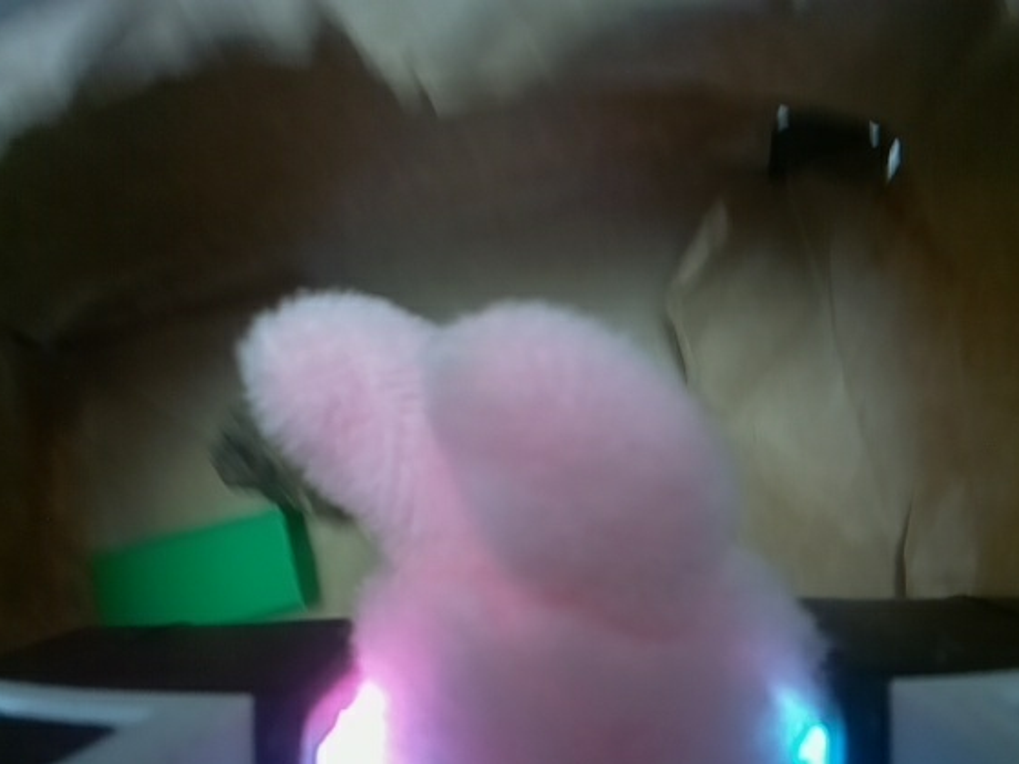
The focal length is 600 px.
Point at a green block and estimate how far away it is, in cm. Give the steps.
Location: (243, 569)
Edges: (97, 604), (312, 554)
Size in the image = √((312 - 97)² + (604 - 554)²) = 221 px
Physical size ≈ 7.3 cm
Depth = focal length × physical size / size in the image = 600 × 7.3 / 221 = 19.8 cm
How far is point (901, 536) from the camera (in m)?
0.191
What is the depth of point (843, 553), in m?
0.190
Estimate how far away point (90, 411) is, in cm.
19.5
